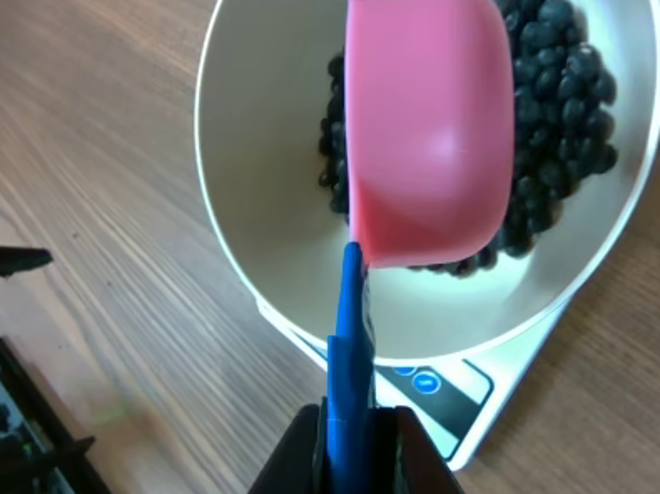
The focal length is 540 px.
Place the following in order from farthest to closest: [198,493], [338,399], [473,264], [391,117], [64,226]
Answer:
[64,226]
[198,493]
[473,264]
[391,117]
[338,399]

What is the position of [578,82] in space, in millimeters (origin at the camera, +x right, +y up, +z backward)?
(86, 56, -179)

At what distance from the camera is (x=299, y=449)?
0.07 meters

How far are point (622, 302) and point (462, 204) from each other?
5.62 inches

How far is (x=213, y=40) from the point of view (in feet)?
0.71

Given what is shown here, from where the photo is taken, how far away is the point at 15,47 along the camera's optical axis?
0.52 m

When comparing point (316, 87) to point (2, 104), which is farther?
point (2, 104)

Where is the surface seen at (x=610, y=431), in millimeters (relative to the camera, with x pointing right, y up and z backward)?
(123, -81, -230)

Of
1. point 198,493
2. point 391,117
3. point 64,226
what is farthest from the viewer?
point 64,226

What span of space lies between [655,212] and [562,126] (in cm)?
6.5

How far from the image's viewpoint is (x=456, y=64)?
0.12 metres

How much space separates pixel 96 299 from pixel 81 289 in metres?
0.02

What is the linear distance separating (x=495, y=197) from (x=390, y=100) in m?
0.03

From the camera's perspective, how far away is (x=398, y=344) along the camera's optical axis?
0.18m

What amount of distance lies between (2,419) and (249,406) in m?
0.31

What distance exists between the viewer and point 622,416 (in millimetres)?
226

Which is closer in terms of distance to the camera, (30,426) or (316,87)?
(316,87)

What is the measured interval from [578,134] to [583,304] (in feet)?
0.28

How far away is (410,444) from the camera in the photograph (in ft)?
0.25

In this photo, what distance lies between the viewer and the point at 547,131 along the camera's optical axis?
189mm

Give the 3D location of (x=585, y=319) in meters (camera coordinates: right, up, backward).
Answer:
(0.113, -0.032, -0.232)

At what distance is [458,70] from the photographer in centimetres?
11.7

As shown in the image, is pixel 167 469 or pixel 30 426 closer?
pixel 167 469
